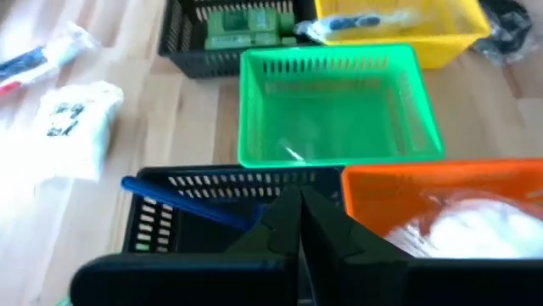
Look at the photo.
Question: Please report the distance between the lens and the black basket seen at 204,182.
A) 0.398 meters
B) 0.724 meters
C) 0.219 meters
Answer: C

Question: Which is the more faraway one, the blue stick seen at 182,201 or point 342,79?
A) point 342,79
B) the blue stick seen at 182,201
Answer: A

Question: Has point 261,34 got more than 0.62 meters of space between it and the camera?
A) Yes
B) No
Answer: B

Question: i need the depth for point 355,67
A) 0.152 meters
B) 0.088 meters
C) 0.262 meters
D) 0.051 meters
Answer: C

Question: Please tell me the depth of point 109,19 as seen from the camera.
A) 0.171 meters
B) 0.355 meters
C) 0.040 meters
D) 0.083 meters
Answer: B

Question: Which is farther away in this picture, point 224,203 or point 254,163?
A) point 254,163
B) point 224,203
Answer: B

